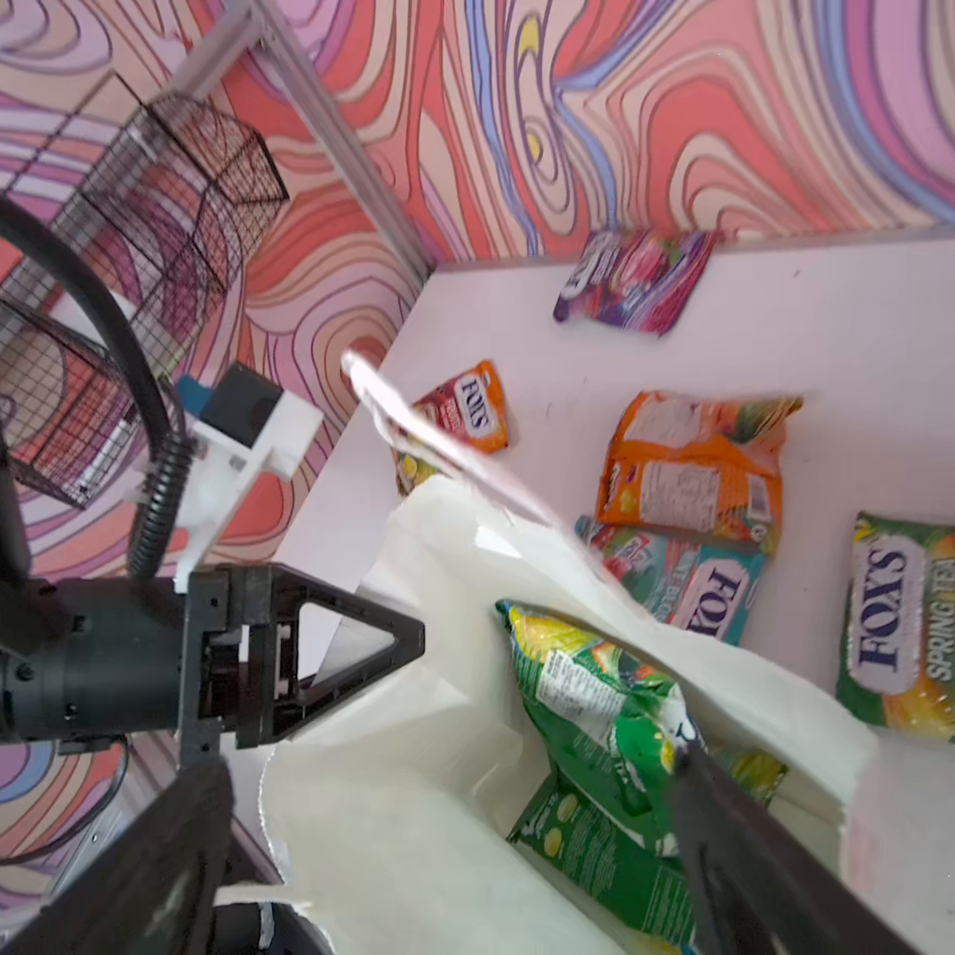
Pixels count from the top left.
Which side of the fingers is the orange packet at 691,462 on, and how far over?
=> right 20.3 cm
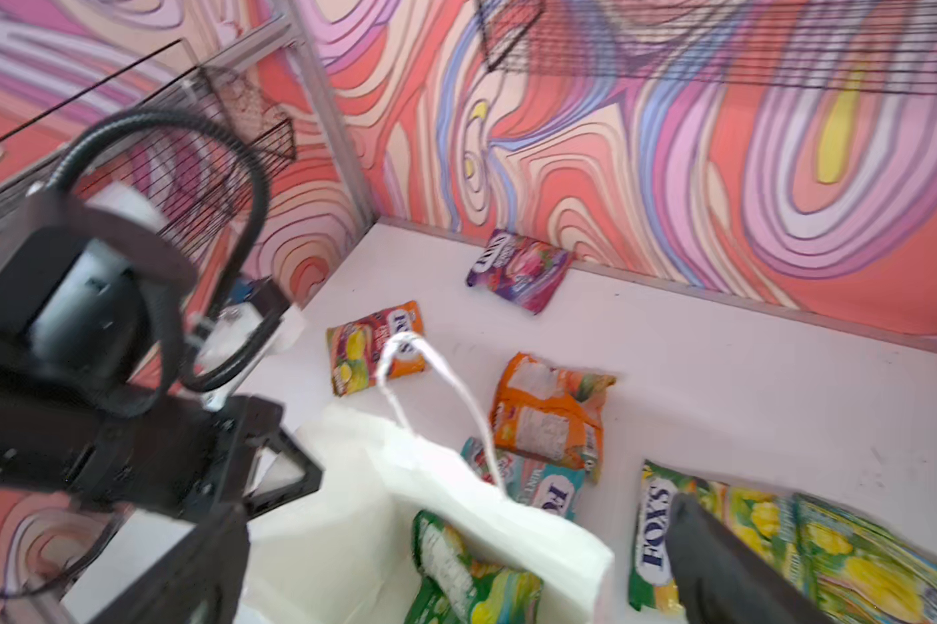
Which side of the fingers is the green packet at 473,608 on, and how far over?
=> right 2.4 cm
